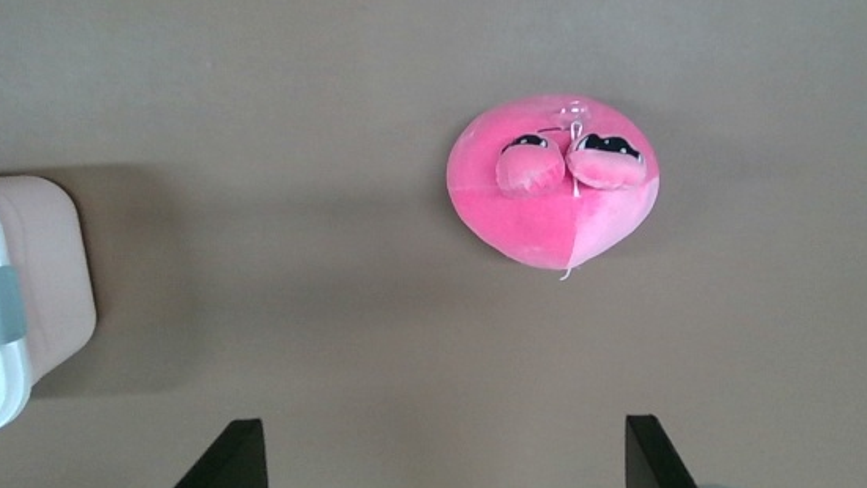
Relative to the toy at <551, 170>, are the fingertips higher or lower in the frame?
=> Lower
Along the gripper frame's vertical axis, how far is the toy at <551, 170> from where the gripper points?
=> 5.2cm up
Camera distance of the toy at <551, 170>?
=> ~42.4cm
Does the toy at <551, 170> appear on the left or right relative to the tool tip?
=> Right
